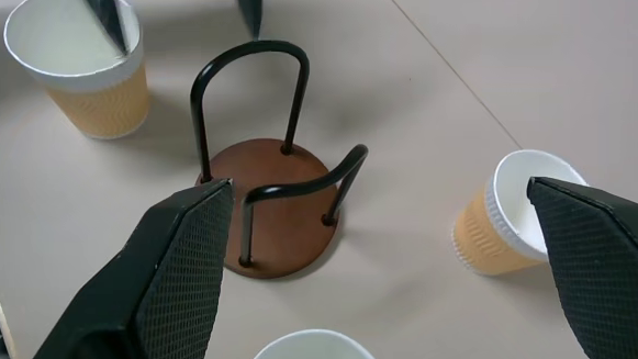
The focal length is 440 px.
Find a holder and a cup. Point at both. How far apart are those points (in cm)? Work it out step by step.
Holder: at (293, 228), depth ≈ 30.7 cm
Cup: at (54, 36), depth ≈ 28.3 cm
Gap across the image ≈ 20.3 cm
Depth gap = 30.7 − 28.3 = 2.4 cm
Total distance = √(gap across the image² + depth gap²) = √(20.3² + 2.4²) = 20.4 cm
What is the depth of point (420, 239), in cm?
33.4
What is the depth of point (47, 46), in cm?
28.1
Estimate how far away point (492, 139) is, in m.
0.399
